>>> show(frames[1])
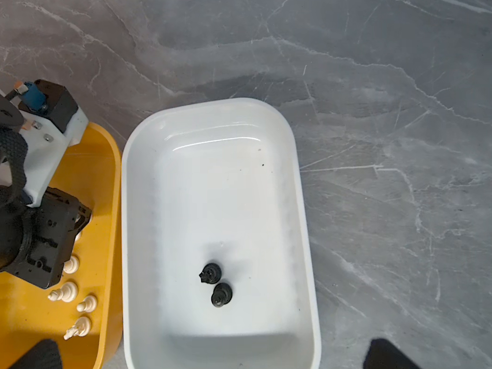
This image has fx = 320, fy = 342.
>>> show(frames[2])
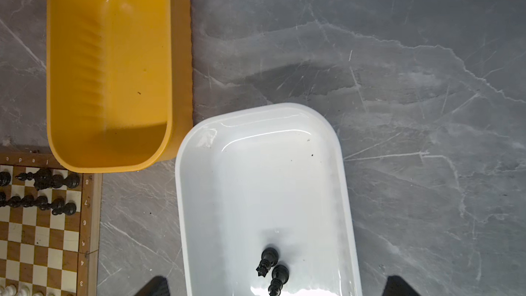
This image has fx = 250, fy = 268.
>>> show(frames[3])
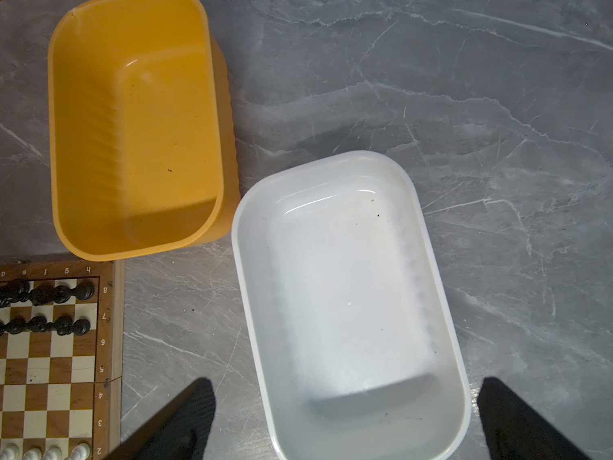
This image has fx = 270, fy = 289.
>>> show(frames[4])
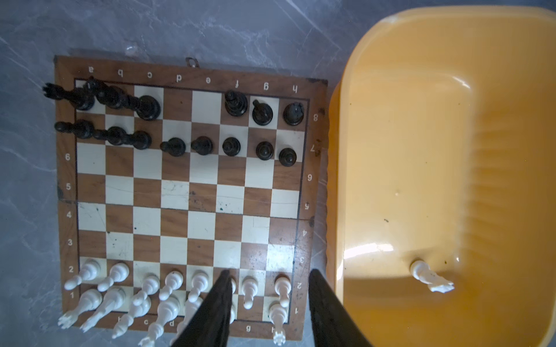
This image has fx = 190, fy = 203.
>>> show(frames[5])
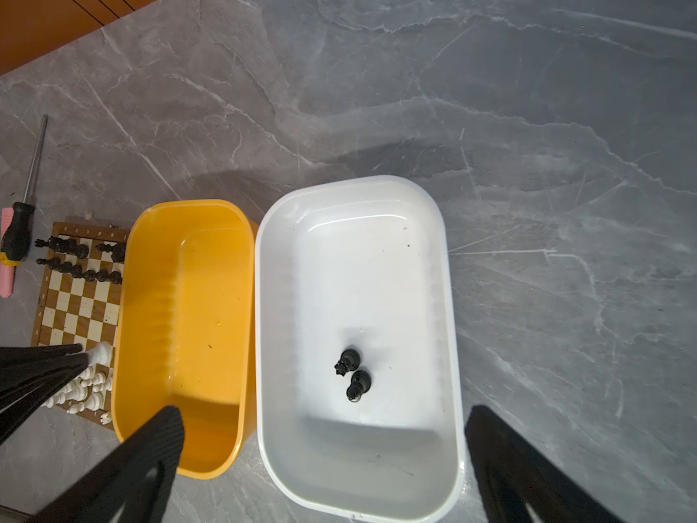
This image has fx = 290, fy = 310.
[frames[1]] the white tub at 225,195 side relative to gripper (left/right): right
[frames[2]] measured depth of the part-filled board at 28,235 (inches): 14.0
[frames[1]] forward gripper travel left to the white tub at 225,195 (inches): 9.3
